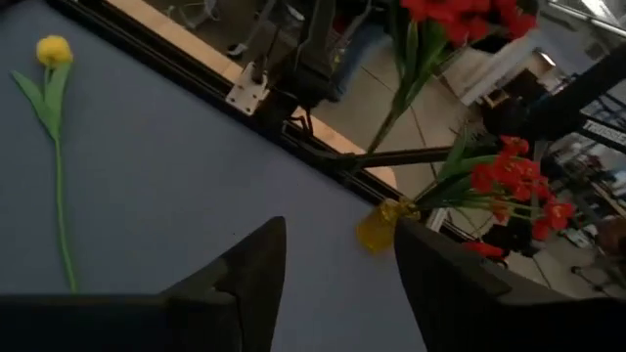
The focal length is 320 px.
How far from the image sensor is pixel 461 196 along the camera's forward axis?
0.402m

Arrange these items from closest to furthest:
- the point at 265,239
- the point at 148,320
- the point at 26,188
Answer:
1. the point at 148,320
2. the point at 265,239
3. the point at 26,188

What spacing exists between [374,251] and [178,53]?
0.483m

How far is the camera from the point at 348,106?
3238 millimetres

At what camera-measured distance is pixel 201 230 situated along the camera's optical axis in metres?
0.376

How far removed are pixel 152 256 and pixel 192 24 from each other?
255.8 centimetres

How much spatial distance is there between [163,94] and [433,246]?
502mm

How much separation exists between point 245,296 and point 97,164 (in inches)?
14.40

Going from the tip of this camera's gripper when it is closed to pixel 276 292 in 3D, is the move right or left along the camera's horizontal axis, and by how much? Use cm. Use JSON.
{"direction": "left", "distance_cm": 2.1}

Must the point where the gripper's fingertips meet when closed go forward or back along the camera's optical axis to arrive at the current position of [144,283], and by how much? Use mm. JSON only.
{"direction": "forward", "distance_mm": 192}

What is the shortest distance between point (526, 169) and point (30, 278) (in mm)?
469

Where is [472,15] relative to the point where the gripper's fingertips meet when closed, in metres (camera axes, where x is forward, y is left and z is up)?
(0.177, -0.134, 0.169)

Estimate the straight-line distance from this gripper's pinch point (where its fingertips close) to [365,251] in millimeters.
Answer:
448

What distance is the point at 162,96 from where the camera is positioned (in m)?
0.479

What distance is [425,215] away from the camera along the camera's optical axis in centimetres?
66.2

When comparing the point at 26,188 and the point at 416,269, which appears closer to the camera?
the point at 416,269

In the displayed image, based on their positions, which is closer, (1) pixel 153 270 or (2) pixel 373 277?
(1) pixel 153 270

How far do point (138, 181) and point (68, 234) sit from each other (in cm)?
9.3

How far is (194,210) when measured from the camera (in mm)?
386

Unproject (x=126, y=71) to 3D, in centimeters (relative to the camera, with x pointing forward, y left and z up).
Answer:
(46.4, 27.9, 15.9)

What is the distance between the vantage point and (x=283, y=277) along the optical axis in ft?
0.319

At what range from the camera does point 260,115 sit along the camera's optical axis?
0.557 m

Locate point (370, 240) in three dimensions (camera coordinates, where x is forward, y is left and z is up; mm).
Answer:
(545, -94, -104)

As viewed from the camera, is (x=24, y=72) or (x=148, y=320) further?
(x=24, y=72)

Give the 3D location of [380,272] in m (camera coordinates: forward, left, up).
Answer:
(0.530, -0.110, -0.156)

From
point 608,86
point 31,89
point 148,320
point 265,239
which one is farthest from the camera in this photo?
point 608,86

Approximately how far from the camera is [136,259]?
31.0 centimetres
